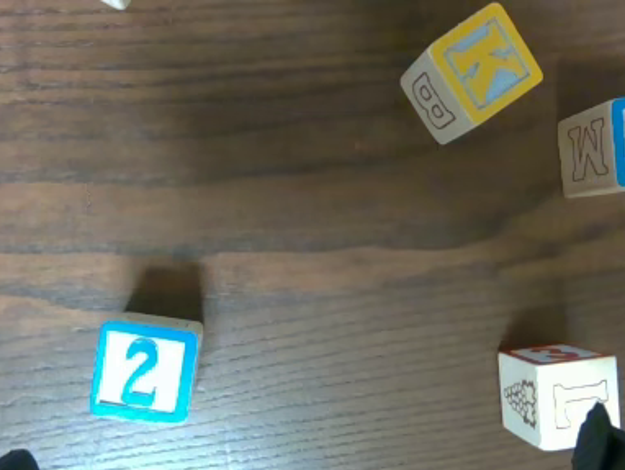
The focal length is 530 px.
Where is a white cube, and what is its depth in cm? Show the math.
Pixel: (148, 343)
Edges: (97, 362), (194, 376)
Apparent size = √((194 − 97)² + (376 − 362)²) = 98 px
Physical size ≈ 3.0 cm
Distance = focal length × physical size / apparent size = 530 × 3.0 / 98 = 16.2 cm
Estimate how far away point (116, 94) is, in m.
0.186
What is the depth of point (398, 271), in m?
0.202
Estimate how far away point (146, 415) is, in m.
0.163
